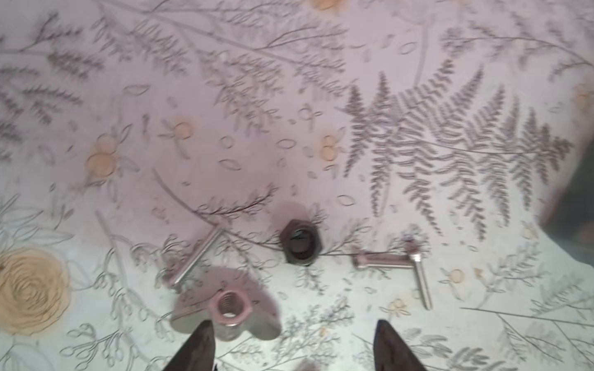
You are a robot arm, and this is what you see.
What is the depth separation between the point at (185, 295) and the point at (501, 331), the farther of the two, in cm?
3.0 centimetres
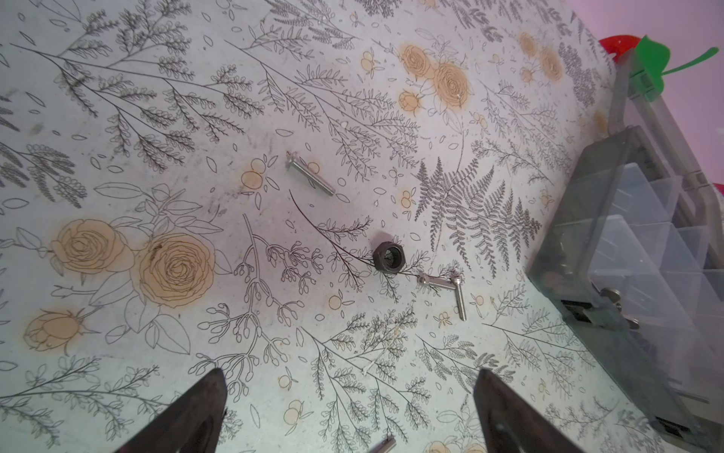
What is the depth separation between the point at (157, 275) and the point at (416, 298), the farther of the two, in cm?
5.9 centimetres
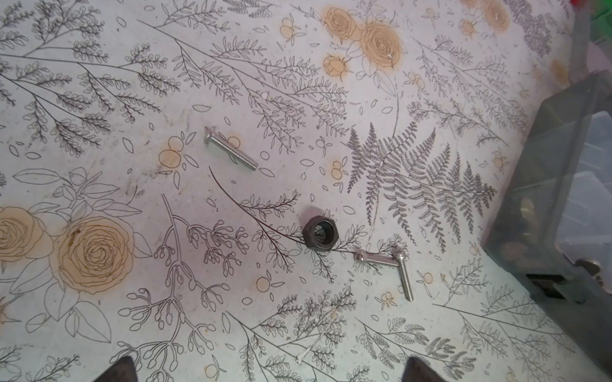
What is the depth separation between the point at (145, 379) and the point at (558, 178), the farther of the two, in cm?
11.1 centimetres
